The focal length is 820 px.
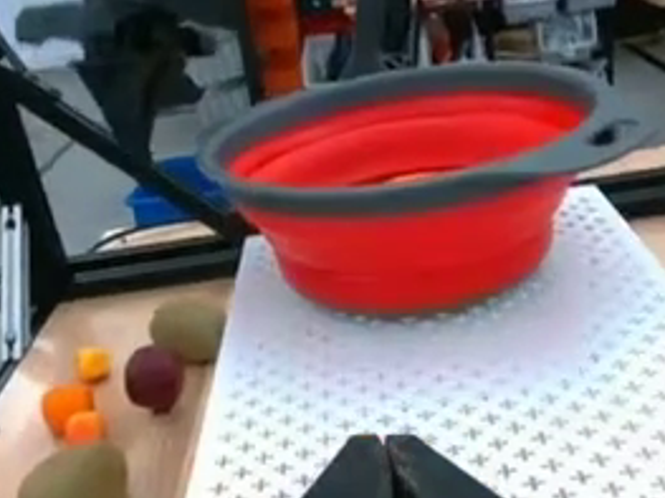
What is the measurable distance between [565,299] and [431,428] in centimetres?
11.1

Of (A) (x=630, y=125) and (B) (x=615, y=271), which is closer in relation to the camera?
(A) (x=630, y=125)

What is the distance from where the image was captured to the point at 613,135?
1.133 feet

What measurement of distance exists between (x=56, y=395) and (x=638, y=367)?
428 millimetres

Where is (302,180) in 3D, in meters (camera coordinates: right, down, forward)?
(-0.018, -0.038, 0.478)

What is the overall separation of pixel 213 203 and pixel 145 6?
0.280 m

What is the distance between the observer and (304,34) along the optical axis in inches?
112.02

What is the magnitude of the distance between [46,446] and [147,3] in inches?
12.64

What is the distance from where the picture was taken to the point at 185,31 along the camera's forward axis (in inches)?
23.35

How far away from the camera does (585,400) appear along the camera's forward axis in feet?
1.030

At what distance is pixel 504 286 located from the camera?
387mm

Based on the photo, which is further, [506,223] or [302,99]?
[302,99]

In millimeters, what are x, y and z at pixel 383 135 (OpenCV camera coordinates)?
(29, -66, 495)

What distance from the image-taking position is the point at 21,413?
634 mm

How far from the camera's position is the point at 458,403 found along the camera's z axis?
32.4cm

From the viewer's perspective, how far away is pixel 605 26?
8.015 ft

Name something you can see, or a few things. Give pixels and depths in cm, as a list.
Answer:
- white perforated rack (603, 413): 30.4 cm
- red bowl (418, 198): 32.6 cm
